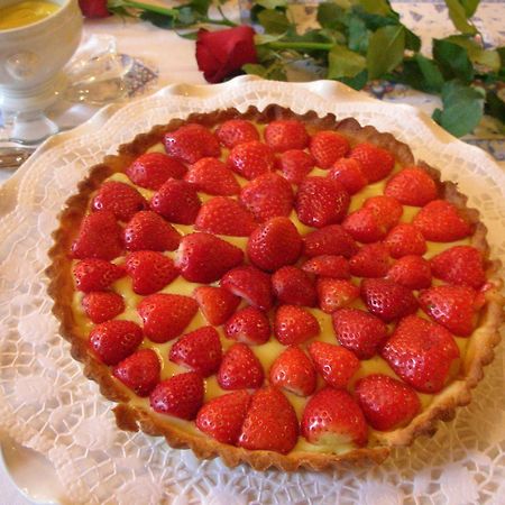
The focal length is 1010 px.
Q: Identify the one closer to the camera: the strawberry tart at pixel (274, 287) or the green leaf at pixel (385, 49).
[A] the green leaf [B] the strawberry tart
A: [B] the strawberry tart
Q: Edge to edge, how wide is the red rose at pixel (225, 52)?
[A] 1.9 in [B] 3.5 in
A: [A] 1.9 in
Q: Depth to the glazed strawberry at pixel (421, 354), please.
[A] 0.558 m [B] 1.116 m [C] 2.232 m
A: [A] 0.558 m
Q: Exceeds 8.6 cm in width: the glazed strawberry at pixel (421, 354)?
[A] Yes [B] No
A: [B] No
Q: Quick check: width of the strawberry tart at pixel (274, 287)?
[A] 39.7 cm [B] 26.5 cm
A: [B] 26.5 cm
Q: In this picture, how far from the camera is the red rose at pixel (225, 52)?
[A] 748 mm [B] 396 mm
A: [A] 748 mm
